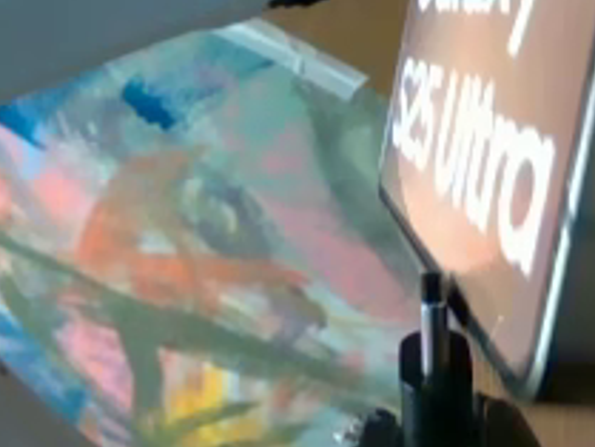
Depth check: which is nearer the camera, point (585, 363) or point (200, 38)?

In the comparison between point (585, 363) and point (200, 38), the closer to the camera is point (585, 363).

which is deeper point (548, 7) or point (232, 431)

Of point (548, 7) and point (232, 431), the more remote from the camera is point (232, 431).

depth from camera for point (212, 385)

The camera depth at point (212, 385) is 128.9 cm.

How far into the scene is point (288, 360), counting from the camera?

Measured from the camera, point (288, 360) is 122.4 cm away.

70 cm: is point (169, 226) farther than that from the camera? (Y/N)

Y

